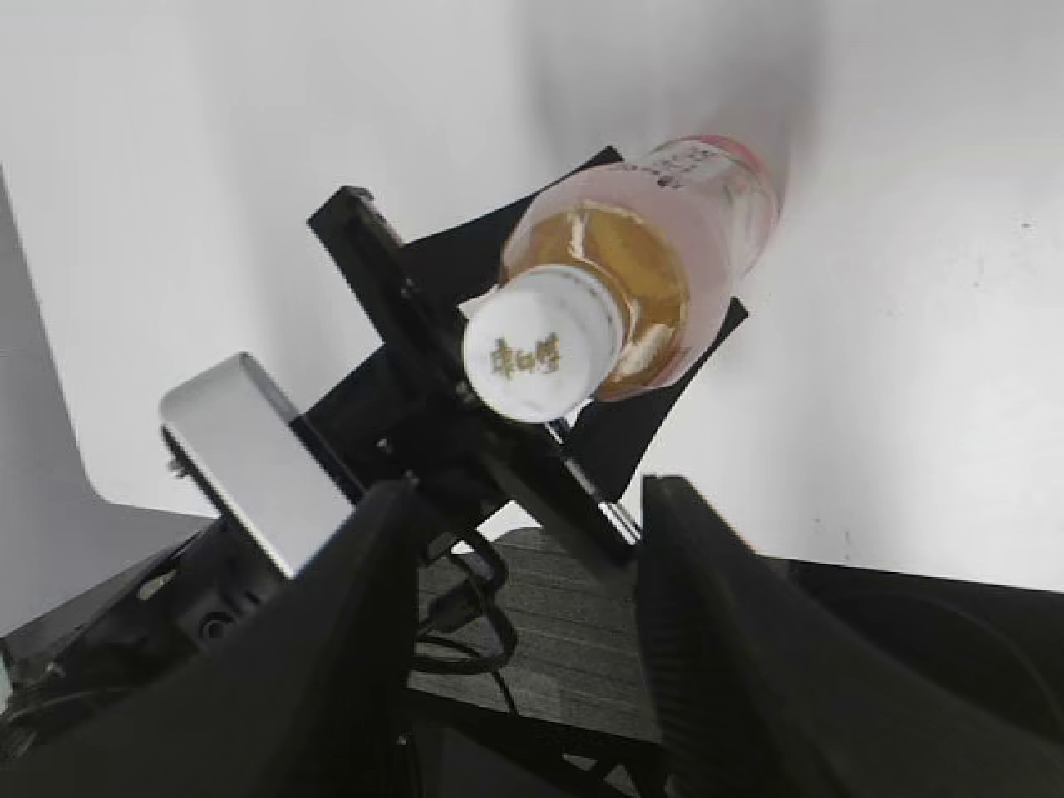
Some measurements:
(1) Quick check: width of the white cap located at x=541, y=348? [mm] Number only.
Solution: 34
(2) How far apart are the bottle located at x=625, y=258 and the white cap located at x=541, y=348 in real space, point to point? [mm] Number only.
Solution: 43
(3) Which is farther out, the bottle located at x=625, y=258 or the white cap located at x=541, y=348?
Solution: bottle
